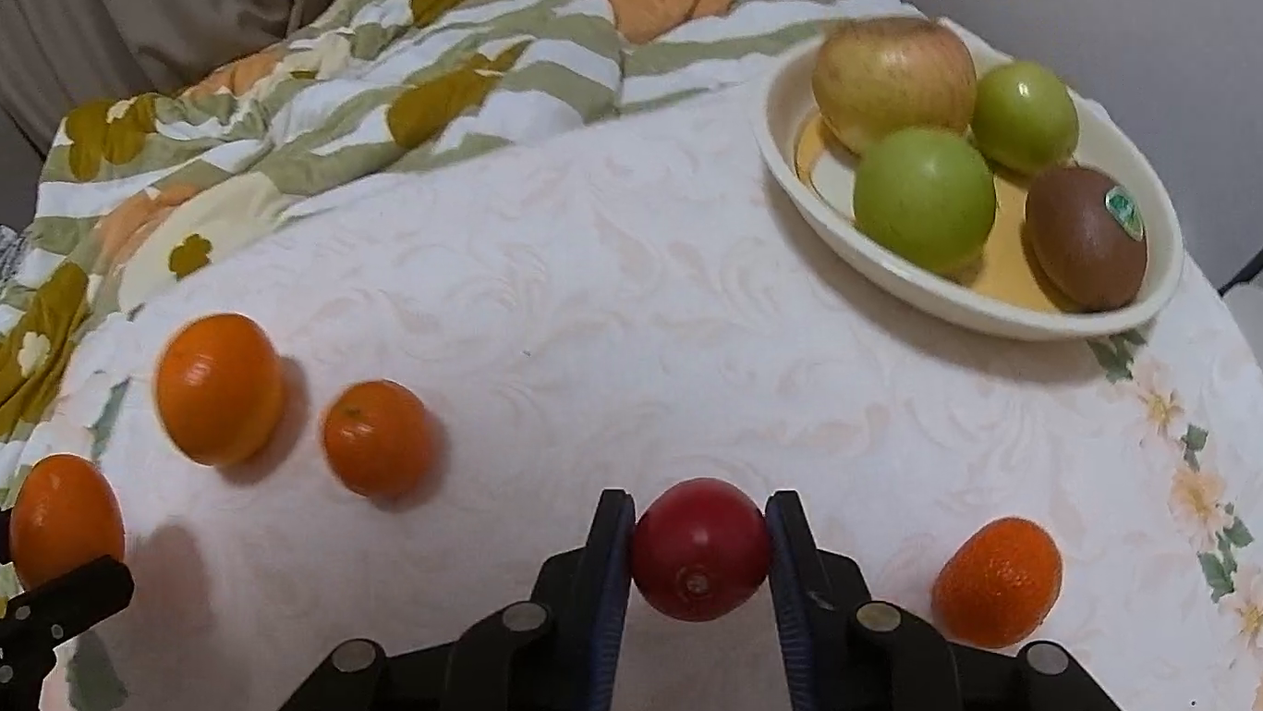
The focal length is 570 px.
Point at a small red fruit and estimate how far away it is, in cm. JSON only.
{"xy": [701, 546], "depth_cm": 10.0}
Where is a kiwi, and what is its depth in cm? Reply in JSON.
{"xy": [1081, 221], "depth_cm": 16.6}
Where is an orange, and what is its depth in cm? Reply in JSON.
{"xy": [994, 593], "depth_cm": 11.8}
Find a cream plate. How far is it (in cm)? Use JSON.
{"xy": [783, 100], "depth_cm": 23.0}
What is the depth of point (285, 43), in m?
0.756
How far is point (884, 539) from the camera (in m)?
0.155
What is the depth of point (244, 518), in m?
0.158
